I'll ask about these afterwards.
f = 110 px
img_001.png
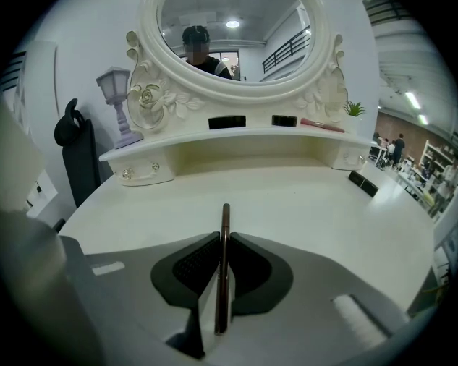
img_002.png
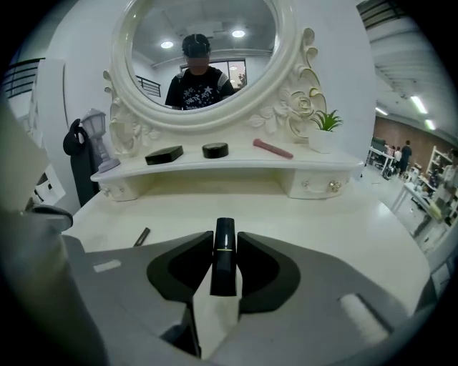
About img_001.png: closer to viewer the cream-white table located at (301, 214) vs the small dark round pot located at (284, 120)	The cream-white table
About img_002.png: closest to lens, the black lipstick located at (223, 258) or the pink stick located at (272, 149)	The black lipstick
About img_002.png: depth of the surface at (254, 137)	9.9 inches
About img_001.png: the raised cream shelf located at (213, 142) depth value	10.7 inches
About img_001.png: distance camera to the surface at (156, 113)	8.7 inches
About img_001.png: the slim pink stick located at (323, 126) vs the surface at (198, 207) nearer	The surface at (198, 207)
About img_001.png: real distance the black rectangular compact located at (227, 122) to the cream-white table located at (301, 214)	7.0 inches
